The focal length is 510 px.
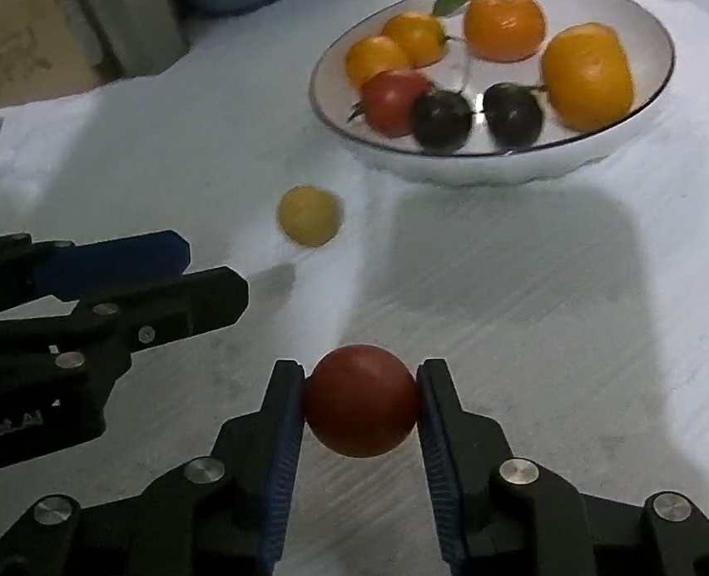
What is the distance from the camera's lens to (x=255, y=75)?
0.326 metres

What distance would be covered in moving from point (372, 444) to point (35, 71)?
51.4 cm

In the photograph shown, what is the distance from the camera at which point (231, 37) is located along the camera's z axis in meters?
0.391

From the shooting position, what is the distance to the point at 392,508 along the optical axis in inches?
5.30

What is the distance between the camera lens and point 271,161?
25.3cm

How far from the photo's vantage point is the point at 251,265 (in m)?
0.211

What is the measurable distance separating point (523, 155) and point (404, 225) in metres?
0.056

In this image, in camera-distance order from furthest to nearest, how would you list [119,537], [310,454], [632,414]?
1. [310,454]
2. [632,414]
3. [119,537]

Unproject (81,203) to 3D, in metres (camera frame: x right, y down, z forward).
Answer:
(-0.173, -0.050, 0.288)

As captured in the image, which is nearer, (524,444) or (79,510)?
(79,510)

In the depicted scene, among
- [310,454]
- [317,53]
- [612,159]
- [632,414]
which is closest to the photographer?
[632,414]

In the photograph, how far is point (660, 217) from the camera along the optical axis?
0.163 m

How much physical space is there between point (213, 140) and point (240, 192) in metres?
0.062

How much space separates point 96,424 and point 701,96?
26.9 centimetres

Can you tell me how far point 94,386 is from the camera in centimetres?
9.9

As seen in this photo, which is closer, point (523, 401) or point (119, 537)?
point (119, 537)

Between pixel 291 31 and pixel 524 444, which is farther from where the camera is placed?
pixel 291 31

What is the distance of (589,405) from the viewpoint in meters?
0.134

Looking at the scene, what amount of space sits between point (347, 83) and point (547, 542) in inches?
9.13

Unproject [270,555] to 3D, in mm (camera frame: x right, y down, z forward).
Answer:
(-13, 43, 73)

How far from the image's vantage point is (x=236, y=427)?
0.096 metres

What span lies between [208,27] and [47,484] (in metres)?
0.418

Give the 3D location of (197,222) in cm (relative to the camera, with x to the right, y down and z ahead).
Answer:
(-7.6, -3.1, 24.0)
